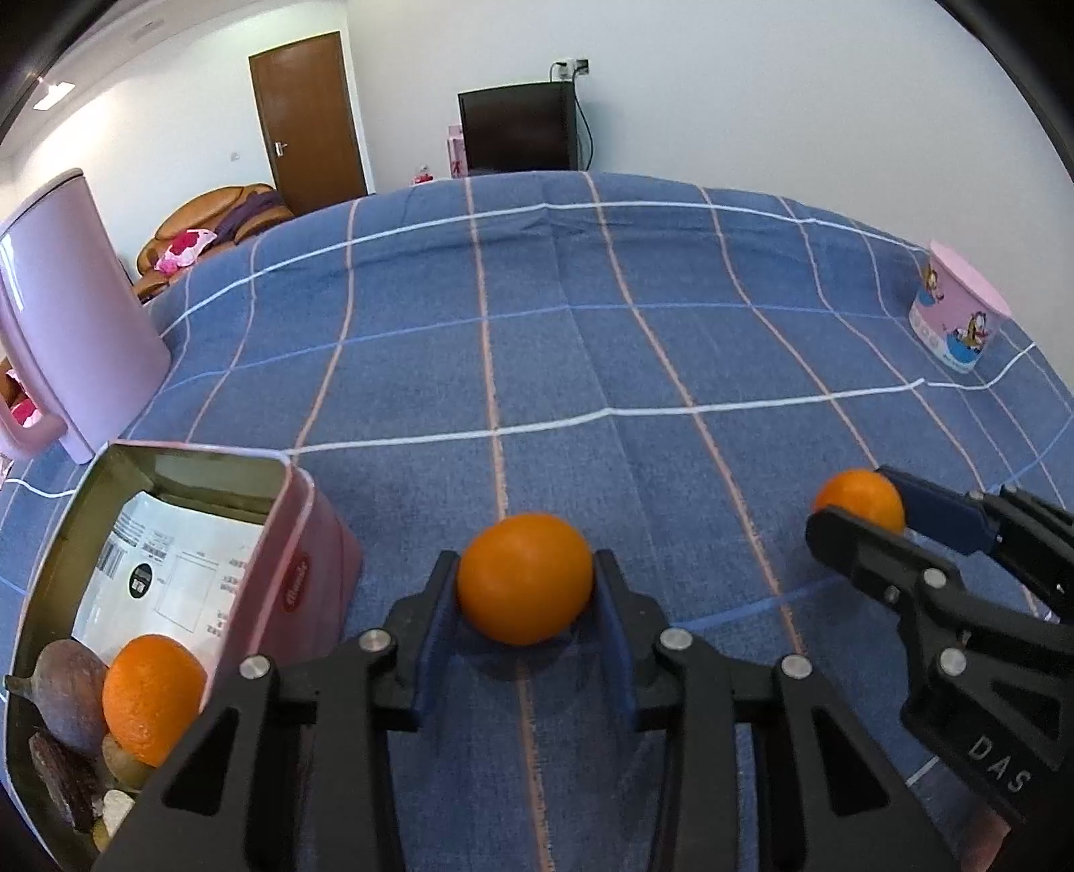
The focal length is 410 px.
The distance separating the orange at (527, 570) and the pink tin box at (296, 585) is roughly 64 mm.
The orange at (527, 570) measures 36 mm across.
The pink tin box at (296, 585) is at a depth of 96 mm.
